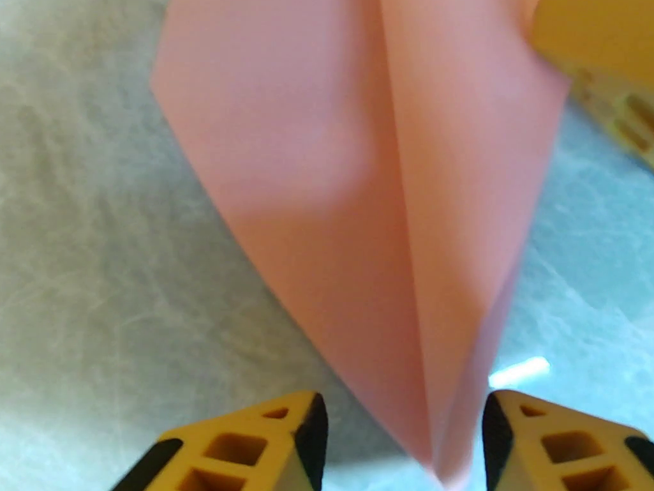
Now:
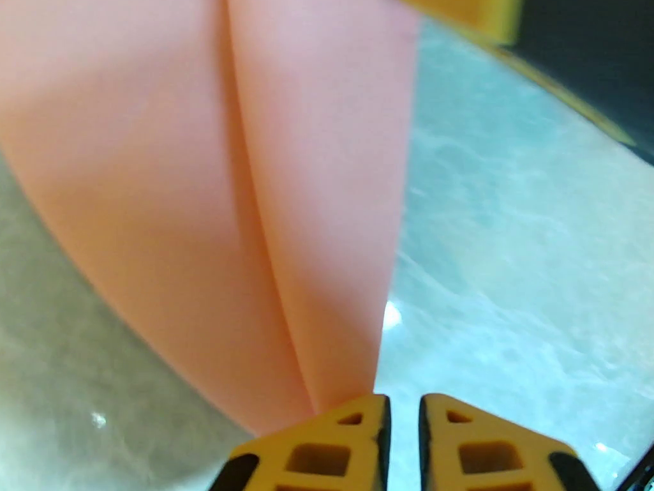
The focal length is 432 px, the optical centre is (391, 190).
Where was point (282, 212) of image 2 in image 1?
[441, 219]
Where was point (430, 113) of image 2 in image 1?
[572, 139]
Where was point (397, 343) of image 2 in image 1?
[537, 352]
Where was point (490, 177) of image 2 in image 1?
[628, 199]
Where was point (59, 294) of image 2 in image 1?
[229, 275]
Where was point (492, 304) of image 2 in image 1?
[629, 323]
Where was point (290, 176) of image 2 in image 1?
[449, 188]
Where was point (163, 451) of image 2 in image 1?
hidden
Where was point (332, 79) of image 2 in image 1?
[484, 106]
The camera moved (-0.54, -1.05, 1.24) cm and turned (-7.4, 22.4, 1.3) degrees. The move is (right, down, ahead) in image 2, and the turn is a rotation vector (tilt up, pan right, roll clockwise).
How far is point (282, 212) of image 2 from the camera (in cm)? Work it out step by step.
Same point in image 1: (441, 219)
Lens distortion: small
With the camera's turn undone = (441, 219) rotated by (7.4, -22.4, -1.3) degrees = (269, 163)
Shift in y = 163 - 212 = -49 px
Pixels from centre = 163 - 190 = -27 px
Depth = (focal length * move down - pixels from centre * move ahead) / shift = (432 * (-1.05) - (-27) * 1.24) / (-49) = (-453.6 - (-33.48)) / (-49) = -420.12 / (-49) = 8.6 cm
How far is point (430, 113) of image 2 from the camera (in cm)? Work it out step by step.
Same point in image 1: (572, 139)
Lens distortion: too large to triangulate
Estimated depth ≈ 10.3 cm
